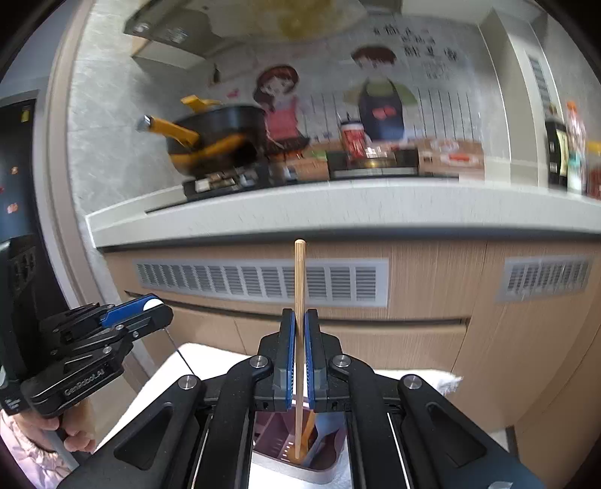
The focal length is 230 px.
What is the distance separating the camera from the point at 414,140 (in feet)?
2.231

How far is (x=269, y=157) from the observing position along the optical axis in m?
0.866

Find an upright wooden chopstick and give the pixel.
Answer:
(299, 278)

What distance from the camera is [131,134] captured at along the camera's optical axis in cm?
60.5

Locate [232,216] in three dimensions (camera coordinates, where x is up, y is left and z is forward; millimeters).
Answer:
(57, 97, 326)

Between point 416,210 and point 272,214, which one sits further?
point 272,214

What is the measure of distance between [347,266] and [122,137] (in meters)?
0.865

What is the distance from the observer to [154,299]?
174 millimetres

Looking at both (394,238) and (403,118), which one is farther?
(403,118)

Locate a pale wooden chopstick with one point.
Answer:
[299, 301]

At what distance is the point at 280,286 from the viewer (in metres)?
0.378

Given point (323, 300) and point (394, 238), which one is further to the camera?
point (323, 300)

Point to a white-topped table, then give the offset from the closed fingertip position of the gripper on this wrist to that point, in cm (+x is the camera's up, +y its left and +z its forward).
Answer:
(195, 361), offset (-20.7, 23.8, 32.4)

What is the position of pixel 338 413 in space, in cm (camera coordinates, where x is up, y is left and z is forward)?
(-17.5, -4.3, 20.9)

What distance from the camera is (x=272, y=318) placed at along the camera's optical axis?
43.4 cm

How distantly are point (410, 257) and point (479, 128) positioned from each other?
755mm

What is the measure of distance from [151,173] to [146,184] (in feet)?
0.177

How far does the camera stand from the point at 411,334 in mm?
341

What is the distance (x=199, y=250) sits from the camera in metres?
0.404

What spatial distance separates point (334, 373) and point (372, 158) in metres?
0.533
